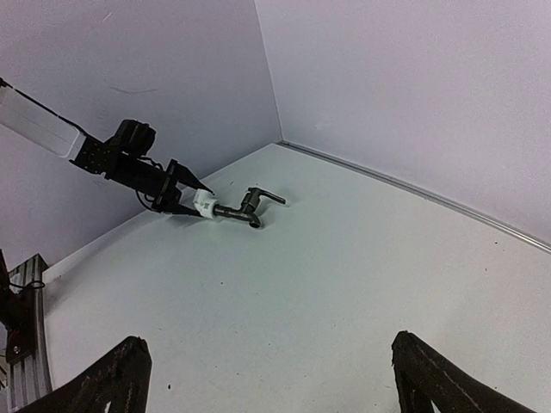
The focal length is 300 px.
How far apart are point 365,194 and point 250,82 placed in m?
0.432

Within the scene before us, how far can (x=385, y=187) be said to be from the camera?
0.559m

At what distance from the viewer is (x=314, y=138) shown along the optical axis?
0.765m

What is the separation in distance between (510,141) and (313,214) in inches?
14.66

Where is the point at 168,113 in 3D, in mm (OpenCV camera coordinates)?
(-236, -220, 644)

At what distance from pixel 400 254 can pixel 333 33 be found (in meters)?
0.452

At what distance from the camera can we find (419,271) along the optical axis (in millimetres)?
378

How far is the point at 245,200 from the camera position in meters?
0.549

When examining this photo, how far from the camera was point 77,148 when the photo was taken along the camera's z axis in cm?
40.3

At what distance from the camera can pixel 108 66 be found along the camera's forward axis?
519 millimetres

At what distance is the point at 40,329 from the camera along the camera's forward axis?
1.305 ft

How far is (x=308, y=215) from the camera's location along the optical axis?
0.536 m

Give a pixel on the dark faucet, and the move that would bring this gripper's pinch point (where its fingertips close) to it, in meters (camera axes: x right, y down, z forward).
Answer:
(245, 206), offset (-0.045, -0.052, 0.449)

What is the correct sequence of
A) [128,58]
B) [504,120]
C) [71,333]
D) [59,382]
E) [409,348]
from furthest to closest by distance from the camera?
1. [128,58]
2. [71,333]
3. [504,120]
4. [59,382]
5. [409,348]

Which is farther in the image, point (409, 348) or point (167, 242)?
point (167, 242)

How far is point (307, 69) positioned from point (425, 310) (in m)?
0.570

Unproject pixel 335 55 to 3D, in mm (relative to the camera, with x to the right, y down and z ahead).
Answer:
(140, -322, 564)
